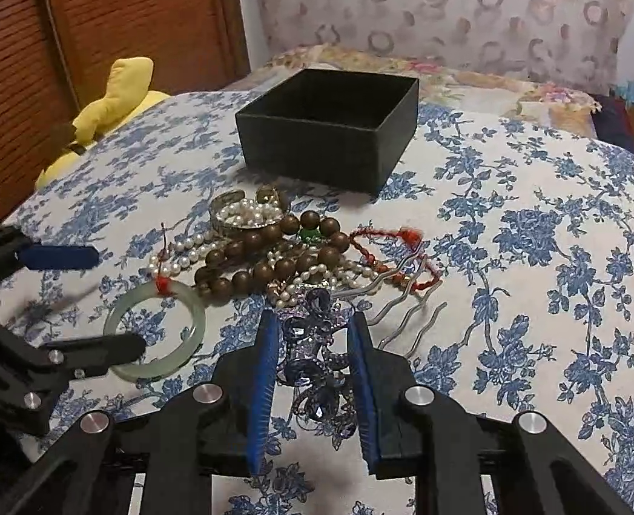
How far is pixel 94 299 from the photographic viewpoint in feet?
0.78

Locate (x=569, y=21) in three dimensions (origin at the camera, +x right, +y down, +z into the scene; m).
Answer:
(1.366, -1.225, 1.349)

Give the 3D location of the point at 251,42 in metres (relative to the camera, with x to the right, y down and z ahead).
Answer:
(-0.428, -1.396, 2.127)

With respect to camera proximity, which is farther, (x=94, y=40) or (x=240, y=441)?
(x=94, y=40)

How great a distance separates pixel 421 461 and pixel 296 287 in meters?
0.16

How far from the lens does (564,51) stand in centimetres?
147.8

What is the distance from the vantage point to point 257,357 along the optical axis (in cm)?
9.8

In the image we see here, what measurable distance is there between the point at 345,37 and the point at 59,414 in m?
2.32

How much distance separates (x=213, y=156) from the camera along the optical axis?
362mm

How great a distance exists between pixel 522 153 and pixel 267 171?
0.25m

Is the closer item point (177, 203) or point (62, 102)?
point (177, 203)

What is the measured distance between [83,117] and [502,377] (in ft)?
2.53

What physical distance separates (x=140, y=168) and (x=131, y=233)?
0.12 meters

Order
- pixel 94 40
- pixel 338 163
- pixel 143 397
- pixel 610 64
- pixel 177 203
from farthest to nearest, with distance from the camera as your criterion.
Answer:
pixel 610 64 → pixel 94 40 → pixel 177 203 → pixel 338 163 → pixel 143 397

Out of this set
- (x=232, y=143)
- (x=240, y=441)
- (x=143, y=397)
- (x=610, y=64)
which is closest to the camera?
(x=240, y=441)

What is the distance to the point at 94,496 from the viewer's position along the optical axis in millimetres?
50

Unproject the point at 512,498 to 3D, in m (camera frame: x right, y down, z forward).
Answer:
(0.040, 0.050, 0.057)

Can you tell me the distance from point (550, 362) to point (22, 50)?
1108 mm

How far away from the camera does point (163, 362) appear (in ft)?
0.66

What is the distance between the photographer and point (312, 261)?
227mm

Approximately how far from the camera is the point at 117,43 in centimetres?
83.6

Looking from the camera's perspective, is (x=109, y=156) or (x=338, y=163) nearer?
(x=338, y=163)

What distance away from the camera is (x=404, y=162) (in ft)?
1.05
